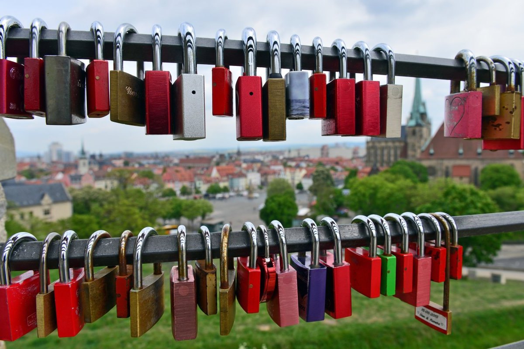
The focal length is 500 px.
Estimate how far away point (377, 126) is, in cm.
36.1
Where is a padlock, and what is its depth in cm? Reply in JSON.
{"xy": [436, 309], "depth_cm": 38.6}
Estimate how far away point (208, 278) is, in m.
0.329
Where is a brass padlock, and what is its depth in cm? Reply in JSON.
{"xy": [227, 285], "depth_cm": 32.8}
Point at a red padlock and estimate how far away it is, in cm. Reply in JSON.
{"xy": [249, 92], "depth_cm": 33.3}
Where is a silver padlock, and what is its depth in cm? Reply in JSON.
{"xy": [189, 91], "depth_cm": 32.1}
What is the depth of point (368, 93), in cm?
35.8
